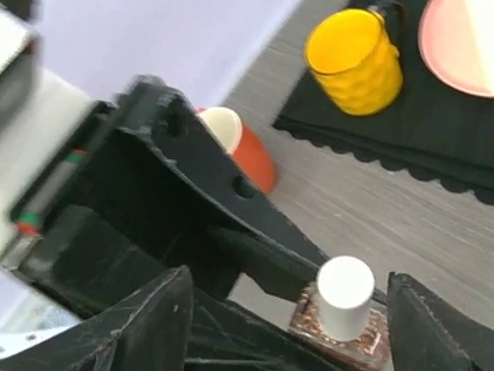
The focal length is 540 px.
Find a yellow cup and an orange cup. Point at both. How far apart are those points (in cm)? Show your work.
Yellow cup: at (353, 57), depth ≈ 55.8 cm
Orange cup: at (233, 136), depth ≈ 58.3 cm
Difference in the image plane ≈ 14.9 cm
Depth difference = 58.3 - 55.8 = 2.5 cm
Distance = √(difference in the image plane² + depth difference²) = √(14.9² + 2.5²) = 15.1 cm
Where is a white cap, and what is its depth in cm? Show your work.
Position in the image: (346, 283)
Edges: (319, 298), (371, 298)
Span in the image = 371 - 319 = 52 px
True span ≈ 1.4 cm
Depth = focal length × true span / span in the image = 540 × 1.4 / 52 = 14.5 cm
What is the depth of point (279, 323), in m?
0.576
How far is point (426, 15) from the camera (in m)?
0.622
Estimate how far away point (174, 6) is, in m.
0.705
